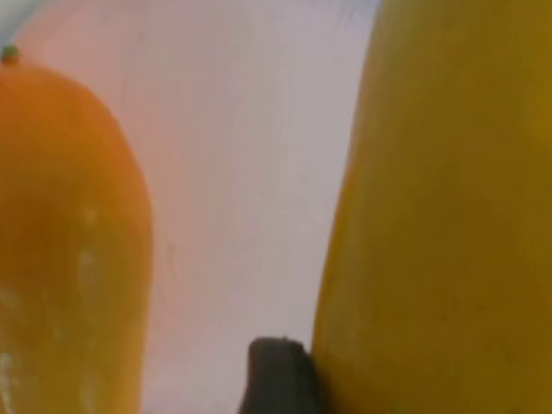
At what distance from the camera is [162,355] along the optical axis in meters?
0.27

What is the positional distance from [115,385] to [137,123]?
0.260 ft

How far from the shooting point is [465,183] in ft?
0.28

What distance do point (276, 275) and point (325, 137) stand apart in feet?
0.14

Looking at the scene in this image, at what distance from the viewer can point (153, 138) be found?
0.866 feet

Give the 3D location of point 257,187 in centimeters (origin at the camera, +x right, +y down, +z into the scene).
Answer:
(-0.5, -0.6, 26.3)

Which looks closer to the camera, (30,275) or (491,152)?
(491,152)

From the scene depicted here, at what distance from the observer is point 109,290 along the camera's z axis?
0.22m

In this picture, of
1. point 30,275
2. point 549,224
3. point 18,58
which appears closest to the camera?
point 549,224

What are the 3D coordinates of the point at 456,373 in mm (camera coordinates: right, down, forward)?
(16, 15, 83)

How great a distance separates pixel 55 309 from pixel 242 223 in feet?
0.23

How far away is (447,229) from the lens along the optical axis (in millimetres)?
86

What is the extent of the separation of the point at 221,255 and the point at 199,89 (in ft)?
0.16

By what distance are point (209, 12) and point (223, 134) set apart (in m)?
0.04

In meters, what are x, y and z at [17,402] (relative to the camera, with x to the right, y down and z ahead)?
(-0.065, 0.049, 0.221)

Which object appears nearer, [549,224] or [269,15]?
[549,224]

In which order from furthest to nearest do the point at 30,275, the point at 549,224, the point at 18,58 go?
the point at 18,58
the point at 30,275
the point at 549,224

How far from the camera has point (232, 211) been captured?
0.868ft

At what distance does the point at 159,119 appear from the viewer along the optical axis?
0.26 meters

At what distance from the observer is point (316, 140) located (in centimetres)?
25.9

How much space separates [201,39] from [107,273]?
0.08m

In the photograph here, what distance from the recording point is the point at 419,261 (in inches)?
3.46

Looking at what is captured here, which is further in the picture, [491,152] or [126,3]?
[126,3]
